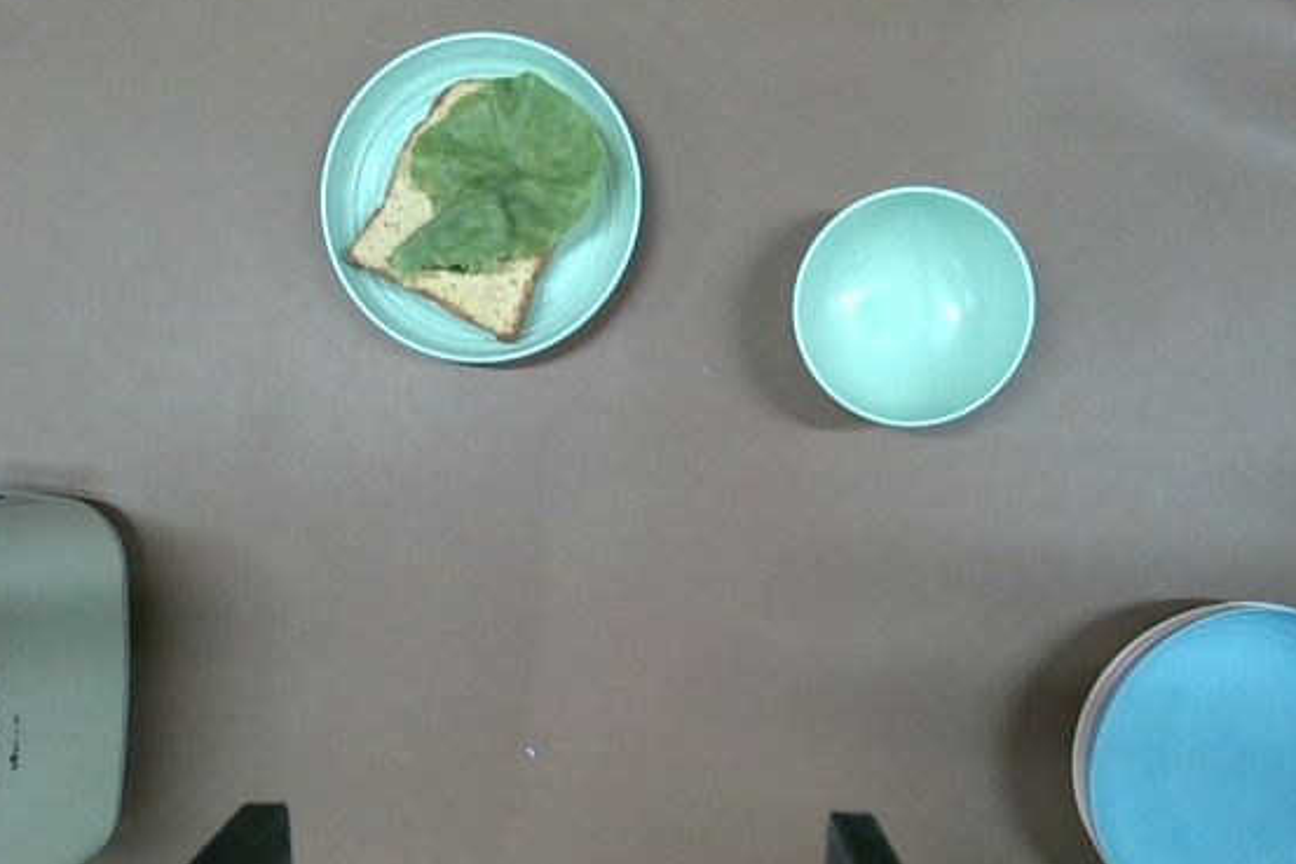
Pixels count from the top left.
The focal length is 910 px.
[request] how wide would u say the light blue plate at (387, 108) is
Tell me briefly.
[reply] roughly 7.8 inches
